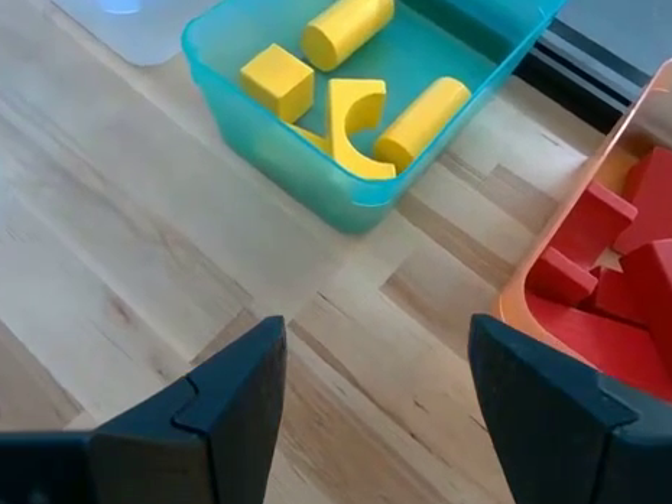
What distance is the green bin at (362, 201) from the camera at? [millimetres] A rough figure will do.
210 mm
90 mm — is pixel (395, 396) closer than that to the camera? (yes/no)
no
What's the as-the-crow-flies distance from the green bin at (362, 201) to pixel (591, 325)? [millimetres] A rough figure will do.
132 mm
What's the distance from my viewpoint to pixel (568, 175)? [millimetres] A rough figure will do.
287 mm
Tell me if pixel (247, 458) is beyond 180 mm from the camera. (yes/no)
no
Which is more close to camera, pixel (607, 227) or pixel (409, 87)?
pixel (607, 227)
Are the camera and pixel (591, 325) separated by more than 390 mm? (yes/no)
no
